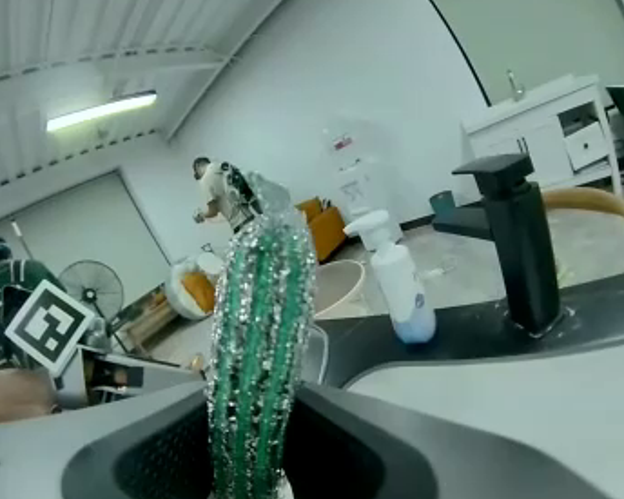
Q: What's the distance to the surface at (118, 29) from the camera position?
(A) 1.57 meters
(B) 2.65 meters
A: (A)
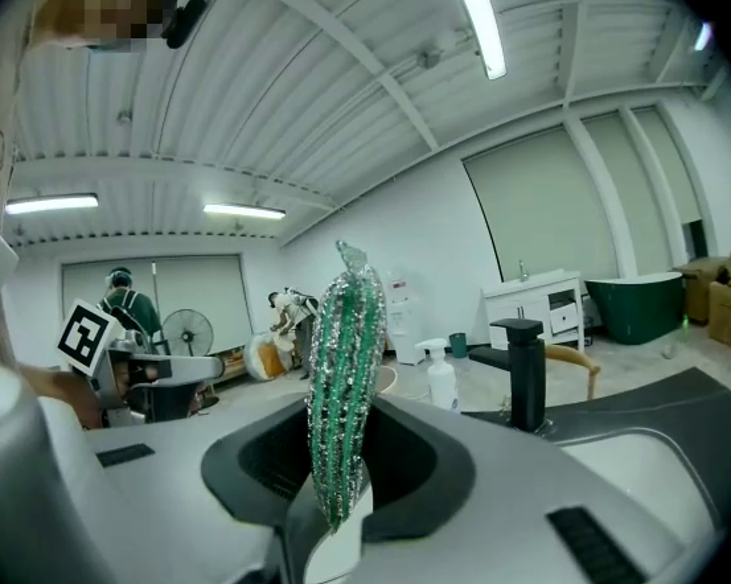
Q: What's the distance to the surface at (309, 185) from the camera position?
(A) 8.83 meters
(B) 5.00 meters
(C) 15.59 meters
(D) 2.83 meters
A: (D)
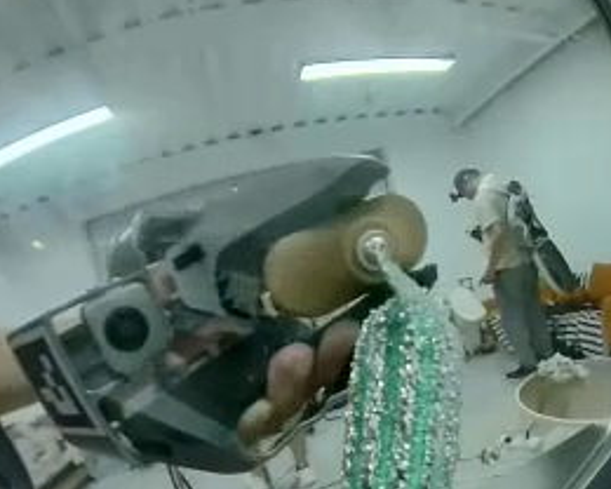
Q: What's the distance to the surface at (128, 99) from the camera position?
(A) 1.86 meters
(B) 0.75 meters
(C) 2.93 meters
(D) 1.18 meters
A: (C)
